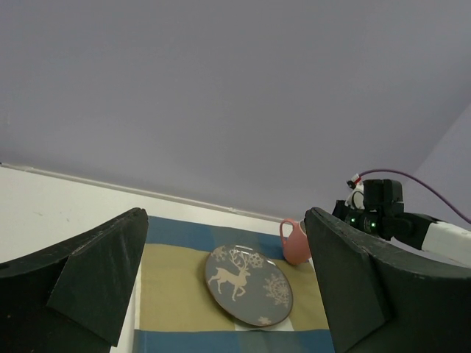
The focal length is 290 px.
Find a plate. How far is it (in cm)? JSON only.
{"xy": [246, 282], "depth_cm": 63.8}
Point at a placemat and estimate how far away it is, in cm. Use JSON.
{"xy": [179, 316], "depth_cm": 51.1}
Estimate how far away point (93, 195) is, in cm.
68.4
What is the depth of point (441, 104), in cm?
82.6
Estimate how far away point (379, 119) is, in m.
0.81
